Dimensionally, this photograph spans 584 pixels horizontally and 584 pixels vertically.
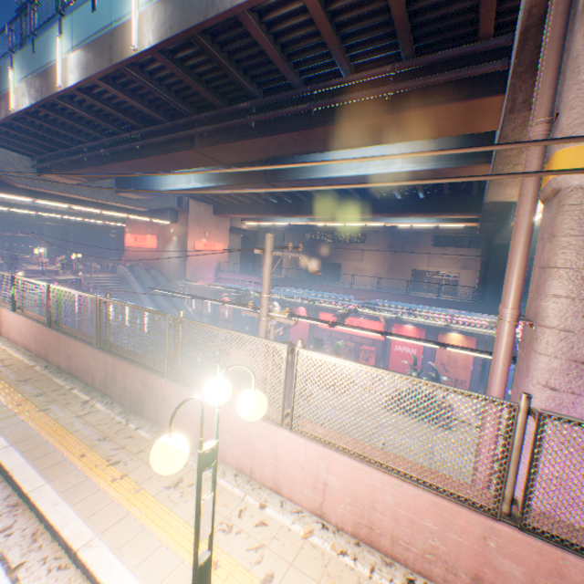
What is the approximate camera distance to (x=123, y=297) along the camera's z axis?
29125 millimetres

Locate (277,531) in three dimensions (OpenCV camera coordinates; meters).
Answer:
(-0.18, 3.03, 3.69)

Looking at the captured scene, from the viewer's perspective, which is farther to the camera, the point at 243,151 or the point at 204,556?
the point at 243,151

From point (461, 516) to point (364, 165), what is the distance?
1441 cm

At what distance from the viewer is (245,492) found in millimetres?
4258

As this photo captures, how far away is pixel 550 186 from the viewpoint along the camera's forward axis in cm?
405

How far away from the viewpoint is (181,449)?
225 cm

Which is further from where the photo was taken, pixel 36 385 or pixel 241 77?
pixel 241 77

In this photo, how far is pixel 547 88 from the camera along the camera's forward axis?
13.1 ft

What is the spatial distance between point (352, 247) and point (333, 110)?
40.1 meters

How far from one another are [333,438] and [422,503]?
44.4 inches

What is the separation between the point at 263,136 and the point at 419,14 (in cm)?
576

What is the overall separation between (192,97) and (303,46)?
5.52 meters

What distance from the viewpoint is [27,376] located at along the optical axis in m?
7.28

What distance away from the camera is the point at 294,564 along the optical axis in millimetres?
3311

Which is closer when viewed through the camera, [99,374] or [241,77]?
[99,374]

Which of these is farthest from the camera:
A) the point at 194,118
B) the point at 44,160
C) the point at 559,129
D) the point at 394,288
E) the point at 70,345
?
the point at 394,288

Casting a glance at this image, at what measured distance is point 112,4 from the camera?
9.51 m

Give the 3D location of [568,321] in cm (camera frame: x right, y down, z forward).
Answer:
(356, 38, 376)

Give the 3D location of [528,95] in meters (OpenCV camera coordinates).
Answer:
(4.86, -4.04, 5.99)

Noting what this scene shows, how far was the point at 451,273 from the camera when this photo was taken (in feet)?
136

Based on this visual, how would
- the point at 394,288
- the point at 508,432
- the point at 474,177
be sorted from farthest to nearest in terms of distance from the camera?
1. the point at 394,288
2. the point at 508,432
3. the point at 474,177

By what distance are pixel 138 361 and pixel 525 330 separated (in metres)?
6.93
